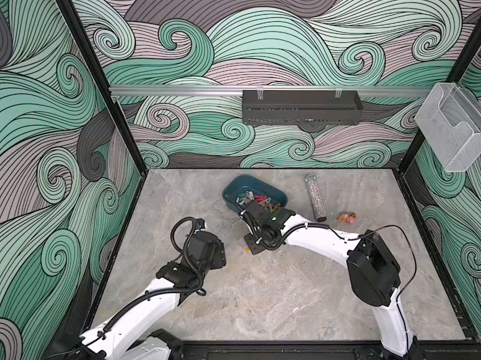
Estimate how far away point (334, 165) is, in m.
1.262
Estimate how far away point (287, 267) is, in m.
0.939
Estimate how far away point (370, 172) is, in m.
1.228
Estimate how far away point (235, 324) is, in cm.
82.1
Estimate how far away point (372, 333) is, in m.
0.806
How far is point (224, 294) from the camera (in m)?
0.878
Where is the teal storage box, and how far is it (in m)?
(235, 185), 1.104 m
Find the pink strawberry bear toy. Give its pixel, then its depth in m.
(350, 217), 1.023 m
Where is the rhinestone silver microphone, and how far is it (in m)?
(310, 178), 1.144 m
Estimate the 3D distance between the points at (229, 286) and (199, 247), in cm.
32.2
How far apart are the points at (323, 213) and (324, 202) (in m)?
0.091
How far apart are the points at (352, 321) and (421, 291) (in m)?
0.261
